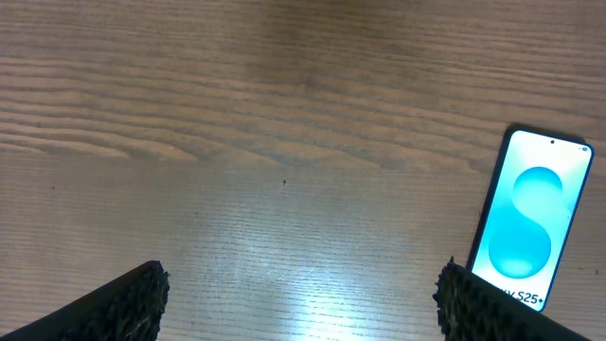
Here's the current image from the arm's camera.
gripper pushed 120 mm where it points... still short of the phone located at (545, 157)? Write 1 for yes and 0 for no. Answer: 1
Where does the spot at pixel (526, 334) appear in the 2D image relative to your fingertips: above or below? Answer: In the 2D image, the spot at pixel (526, 334) is below the fingertips.
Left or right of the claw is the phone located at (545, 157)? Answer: The phone located at (545, 157) lies to the gripper's right.
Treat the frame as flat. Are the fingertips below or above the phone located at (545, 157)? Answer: In the frame, the fingertips are below the phone located at (545, 157).
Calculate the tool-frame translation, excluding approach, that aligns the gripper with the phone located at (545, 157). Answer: Aligning the claw with the phone located at (545, 157) in the end effector's frame takes 208 mm to the right and 33 mm down.
